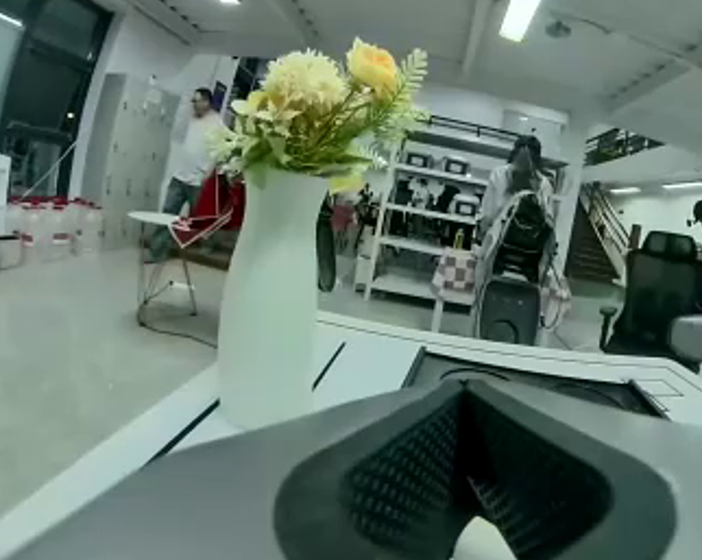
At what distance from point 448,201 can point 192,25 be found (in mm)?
4184

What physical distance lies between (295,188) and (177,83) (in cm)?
505.3

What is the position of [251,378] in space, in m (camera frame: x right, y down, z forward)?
(-0.089, 0.086, 0.304)

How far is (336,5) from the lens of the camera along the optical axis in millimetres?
2753

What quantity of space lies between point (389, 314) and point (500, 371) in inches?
114.20

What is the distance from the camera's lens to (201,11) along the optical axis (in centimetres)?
333.8

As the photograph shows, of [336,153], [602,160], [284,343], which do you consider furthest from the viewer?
[602,160]

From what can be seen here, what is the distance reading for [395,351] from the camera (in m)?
0.528

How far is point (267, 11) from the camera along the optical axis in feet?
10.160

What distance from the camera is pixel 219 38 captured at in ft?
12.819

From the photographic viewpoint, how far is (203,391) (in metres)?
0.365

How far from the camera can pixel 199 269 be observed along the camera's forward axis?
3.569m

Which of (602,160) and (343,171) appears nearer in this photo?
(343,171)

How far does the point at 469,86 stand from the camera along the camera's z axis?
11.093 feet

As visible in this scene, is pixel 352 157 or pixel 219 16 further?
pixel 219 16

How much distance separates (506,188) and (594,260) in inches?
138.48

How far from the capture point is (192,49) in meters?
3.990

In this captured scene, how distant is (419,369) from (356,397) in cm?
10.6

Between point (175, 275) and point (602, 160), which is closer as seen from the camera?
point (175, 275)

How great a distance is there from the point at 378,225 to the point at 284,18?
7.999 ft

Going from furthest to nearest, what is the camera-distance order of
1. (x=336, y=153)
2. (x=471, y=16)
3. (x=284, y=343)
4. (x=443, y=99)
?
(x=443, y=99) > (x=471, y=16) > (x=284, y=343) > (x=336, y=153)

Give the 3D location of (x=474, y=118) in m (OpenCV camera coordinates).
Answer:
(1.891, -2.646, 4.672)

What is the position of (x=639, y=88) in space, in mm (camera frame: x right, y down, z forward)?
(2900, -2000, 2143)
